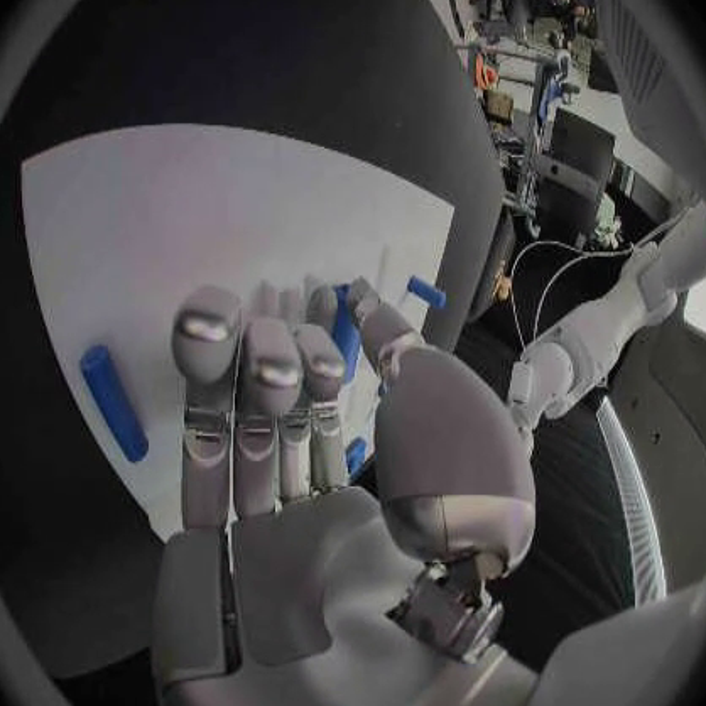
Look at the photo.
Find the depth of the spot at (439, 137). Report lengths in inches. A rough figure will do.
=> 7 in.
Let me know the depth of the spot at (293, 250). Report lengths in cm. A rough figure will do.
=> 12 cm.
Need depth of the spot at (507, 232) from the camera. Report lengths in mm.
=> 1165 mm.
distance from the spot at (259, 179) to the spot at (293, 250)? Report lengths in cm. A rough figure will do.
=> 4 cm.
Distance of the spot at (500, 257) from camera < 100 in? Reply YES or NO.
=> YES.
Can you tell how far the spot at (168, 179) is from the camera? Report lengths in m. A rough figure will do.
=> 0.06 m.
